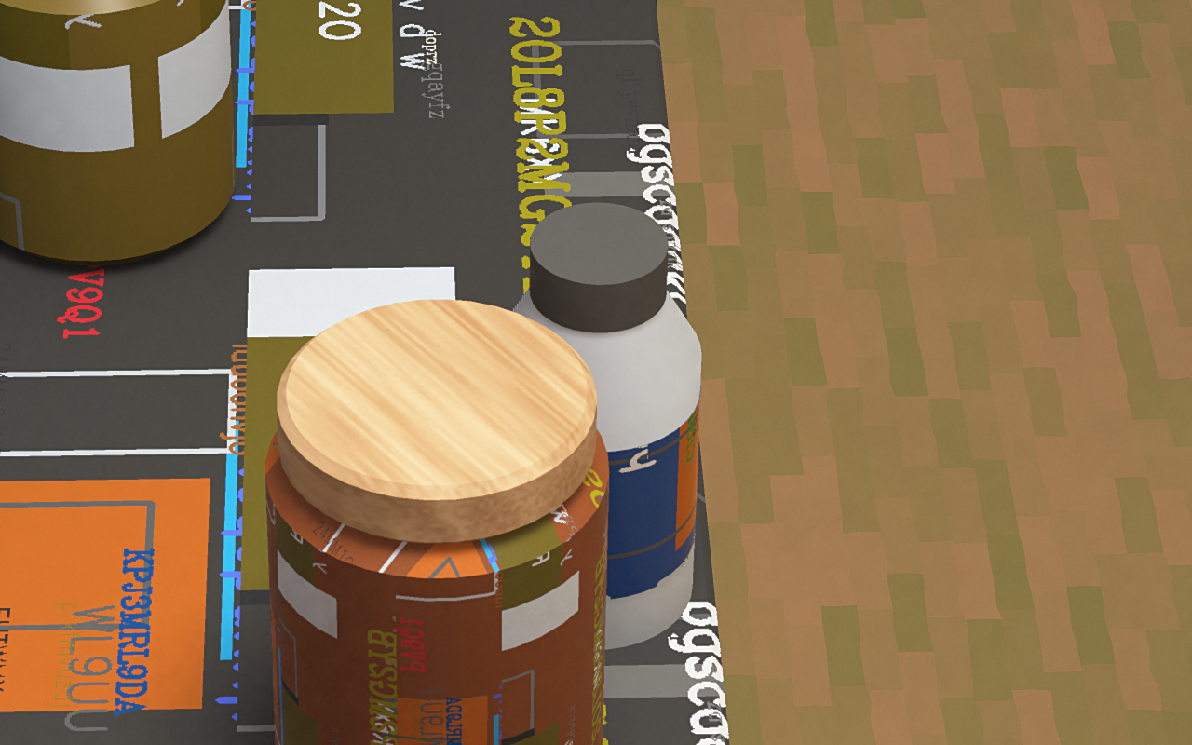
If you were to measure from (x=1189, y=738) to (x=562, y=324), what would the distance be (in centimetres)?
120.1

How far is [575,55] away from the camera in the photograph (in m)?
1.20

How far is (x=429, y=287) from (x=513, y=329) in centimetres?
19.3

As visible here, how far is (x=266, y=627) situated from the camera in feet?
3.35

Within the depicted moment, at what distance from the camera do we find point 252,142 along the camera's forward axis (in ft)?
3.84

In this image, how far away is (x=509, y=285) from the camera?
112.3 cm

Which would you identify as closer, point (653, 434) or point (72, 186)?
point (653, 434)

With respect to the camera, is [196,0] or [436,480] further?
[196,0]

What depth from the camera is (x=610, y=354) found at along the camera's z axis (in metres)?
0.97

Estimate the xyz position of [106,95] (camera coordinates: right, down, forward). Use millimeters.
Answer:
(-118, -67, 1089)

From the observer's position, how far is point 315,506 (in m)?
0.91

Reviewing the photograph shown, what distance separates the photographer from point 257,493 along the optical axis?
1.06 metres

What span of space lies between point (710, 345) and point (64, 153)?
4.176 feet

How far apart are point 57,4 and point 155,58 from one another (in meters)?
0.03

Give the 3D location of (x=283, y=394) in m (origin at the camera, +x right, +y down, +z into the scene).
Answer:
(-0.063, 0.004, 0.914)

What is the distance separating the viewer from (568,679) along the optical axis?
934mm

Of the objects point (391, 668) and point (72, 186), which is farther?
point (72, 186)

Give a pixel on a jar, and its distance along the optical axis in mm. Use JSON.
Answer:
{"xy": [438, 534], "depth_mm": 896}
